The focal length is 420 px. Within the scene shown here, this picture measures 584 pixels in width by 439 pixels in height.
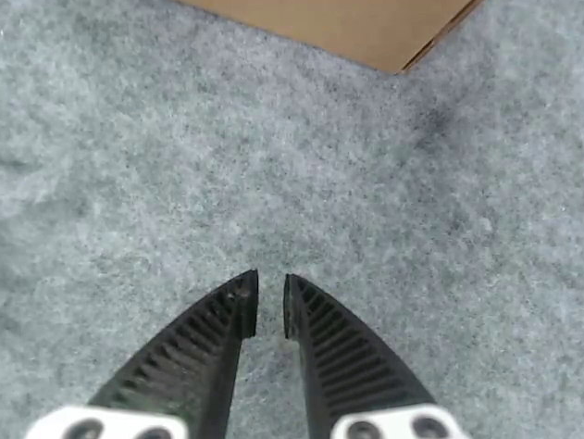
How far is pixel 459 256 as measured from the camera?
22.3 cm

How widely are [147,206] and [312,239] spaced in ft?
0.262

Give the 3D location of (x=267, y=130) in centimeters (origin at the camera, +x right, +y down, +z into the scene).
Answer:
(-1.2, -4.4, 20.7)

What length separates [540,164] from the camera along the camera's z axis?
0.235 m

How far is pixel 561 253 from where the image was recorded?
0.234m

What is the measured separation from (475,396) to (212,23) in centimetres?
23.0

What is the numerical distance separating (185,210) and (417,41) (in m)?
0.129

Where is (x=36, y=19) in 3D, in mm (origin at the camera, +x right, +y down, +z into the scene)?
(-118, -92, 191)

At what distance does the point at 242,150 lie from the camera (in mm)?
204

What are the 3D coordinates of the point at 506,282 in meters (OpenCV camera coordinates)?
(0.114, 0.033, 0.227)

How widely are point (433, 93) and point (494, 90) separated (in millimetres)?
37

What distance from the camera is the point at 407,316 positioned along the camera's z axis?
21.5cm

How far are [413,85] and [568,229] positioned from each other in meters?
0.118

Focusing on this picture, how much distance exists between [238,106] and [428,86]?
102mm

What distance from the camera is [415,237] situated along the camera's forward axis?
219 mm

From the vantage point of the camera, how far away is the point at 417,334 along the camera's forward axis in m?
0.216

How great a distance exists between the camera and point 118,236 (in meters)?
0.191

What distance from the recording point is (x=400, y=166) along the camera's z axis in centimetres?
21.9
